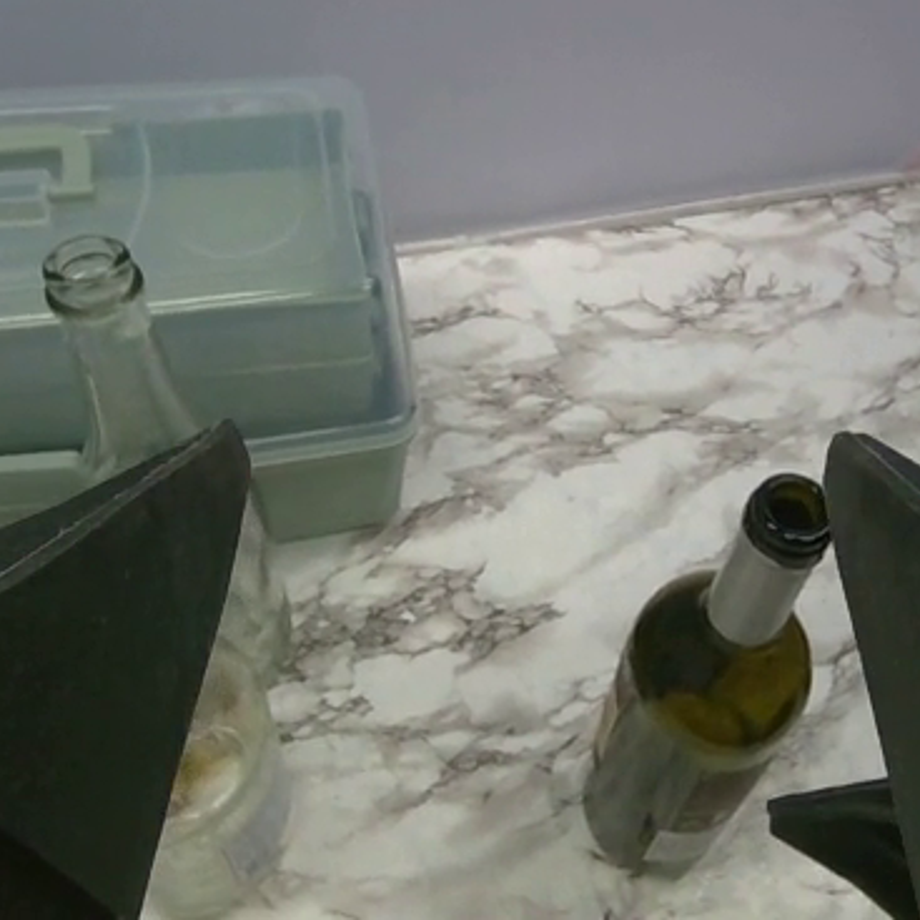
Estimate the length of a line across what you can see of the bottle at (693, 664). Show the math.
True size ≈ 7.0 cm
Endpoints: (627, 640), (803, 705)
Apparent size = sqrt((803 - 627)^2 + (705 - 640)^2) = 188 px
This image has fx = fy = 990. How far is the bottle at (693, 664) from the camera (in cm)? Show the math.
Depth = focal length * true size / apparent size = 990 * 7.0 / 188 = 36.9 cm
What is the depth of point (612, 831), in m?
0.468
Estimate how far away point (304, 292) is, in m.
0.473
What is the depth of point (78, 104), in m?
0.533
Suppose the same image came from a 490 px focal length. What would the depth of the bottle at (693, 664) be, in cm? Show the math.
Depth = focal length * true size / apparent size = 490 * 7.0 / 188 = 18.2 cm
